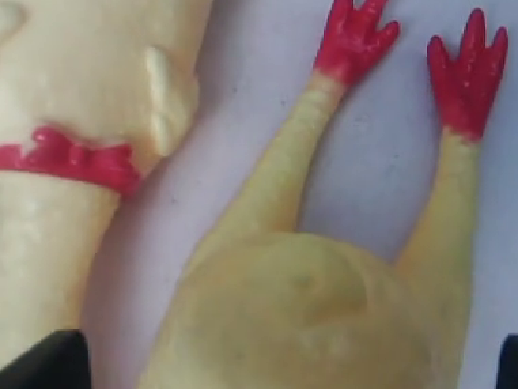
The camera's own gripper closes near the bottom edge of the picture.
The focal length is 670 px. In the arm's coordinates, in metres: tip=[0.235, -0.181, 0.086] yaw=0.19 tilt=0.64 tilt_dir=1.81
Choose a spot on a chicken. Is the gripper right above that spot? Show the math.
Chicken: pixel (298, 384)
Going straight down, the gripper lands at: (301, 381)
Error right in the picture ≈ -0.001 m
Error up in the picture ≈ -0.001 m
Picture right, in the arm's axes = (cos(yaw), sin(yaw)) = (cos(0.19), sin(0.19)) = (0.982, 0.189)
Picture up, in the arm's axes = (-sin(yaw), cos(yaw)) = (-0.189, 0.982)
Move = error right × picture right + error up × picture up = -0.001 × (0.982, 0.189) + (-0.001) × (-0.189, 0.982) = (-0.001, -0.001) m
Goal = tip + move = (0.235, -0.181) + (-0.001, -0.001) = (0.234, -0.182) m
Length of the move = √((-0.001)² + (-0.001)²) = 0.001 m
Lined up (within 0.02 m)? 0.001 < 0.02, so yes
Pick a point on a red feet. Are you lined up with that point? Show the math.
Red feet: pixel (468, 80)
Going straight down, the gripper lands at: (301, 381)
Error right in the picture ≈ 0.056 m
Error up in the picture ≈ 0.102 m
Picture right, in the arm's axes = (cos(yaw), sin(yaw)) = (cos(0.19), sin(0.19)) = (0.982, 0.189)
Picture up, in the arm's axes = (-sin(yaw), cos(yaw)) = (-0.189, 0.982)
Move = error right × picture right + error up × picture up = 0.056 × (0.982, 0.189) + 0.102 × (-0.189, 0.982) = (0.036, 0.111) m
Goal = tip + move = (0.235, -0.181) + (0.036, 0.111) = (0.271, -0.070) m
Length of the move = √(0.036² + 0.111²) = 0.117 m
Lined up (within 0.02 m)? 0.117 ≥ 0.02, so no
